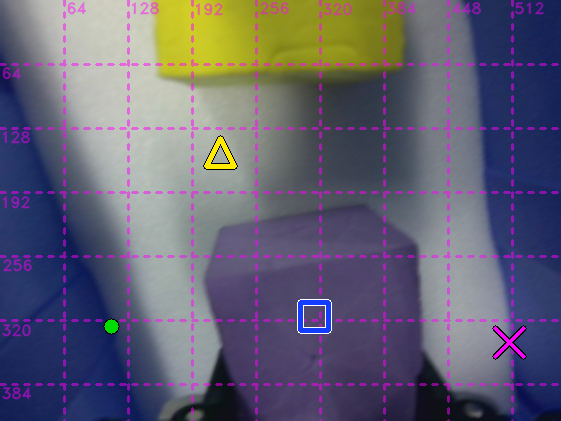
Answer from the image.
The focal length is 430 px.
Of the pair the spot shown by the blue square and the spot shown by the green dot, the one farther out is the spot shown by the green dot.
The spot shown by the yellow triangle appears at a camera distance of 18cm.
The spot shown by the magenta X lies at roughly 20cm from the camera.
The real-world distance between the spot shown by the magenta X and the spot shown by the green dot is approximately 19cm.
